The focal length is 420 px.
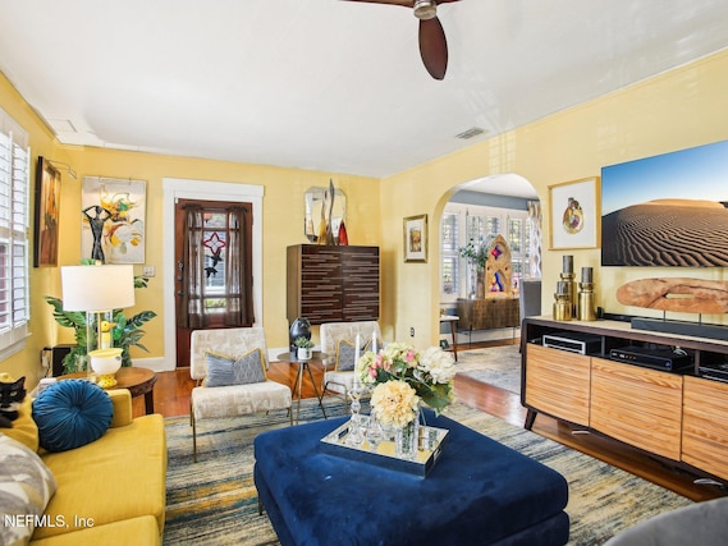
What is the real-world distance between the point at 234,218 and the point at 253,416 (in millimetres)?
2809

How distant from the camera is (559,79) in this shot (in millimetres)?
2971

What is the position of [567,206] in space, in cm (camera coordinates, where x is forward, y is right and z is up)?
(353, 171, 56)

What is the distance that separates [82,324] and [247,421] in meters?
1.75

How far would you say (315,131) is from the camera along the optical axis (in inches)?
164

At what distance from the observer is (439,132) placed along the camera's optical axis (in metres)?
4.15

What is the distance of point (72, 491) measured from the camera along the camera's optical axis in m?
1.60

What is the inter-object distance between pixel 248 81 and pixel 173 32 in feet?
2.24

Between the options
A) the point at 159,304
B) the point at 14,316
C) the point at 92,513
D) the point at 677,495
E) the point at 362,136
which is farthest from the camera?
the point at 159,304

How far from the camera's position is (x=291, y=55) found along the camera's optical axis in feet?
8.77

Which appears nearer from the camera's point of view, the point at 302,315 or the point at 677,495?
the point at 677,495

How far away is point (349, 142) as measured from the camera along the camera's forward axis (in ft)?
14.9

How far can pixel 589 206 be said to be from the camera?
3.35 meters

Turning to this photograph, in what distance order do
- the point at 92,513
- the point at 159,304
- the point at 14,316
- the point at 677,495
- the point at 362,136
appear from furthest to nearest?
the point at 159,304 > the point at 362,136 > the point at 14,316 > the point at 677,495 > the point at 92,513

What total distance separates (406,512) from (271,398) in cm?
167

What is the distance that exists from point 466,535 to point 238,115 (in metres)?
3.57

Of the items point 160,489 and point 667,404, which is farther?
point 667,404

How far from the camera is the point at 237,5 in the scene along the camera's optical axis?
2167mm

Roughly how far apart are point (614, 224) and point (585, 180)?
464 millimetres

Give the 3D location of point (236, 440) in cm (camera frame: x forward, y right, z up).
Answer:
(307, -94, -123)

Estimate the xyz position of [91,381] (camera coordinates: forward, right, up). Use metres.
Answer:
(2.37, -1.55, -0.62)

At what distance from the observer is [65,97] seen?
3335 millimetres

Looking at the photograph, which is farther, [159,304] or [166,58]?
[159,304]
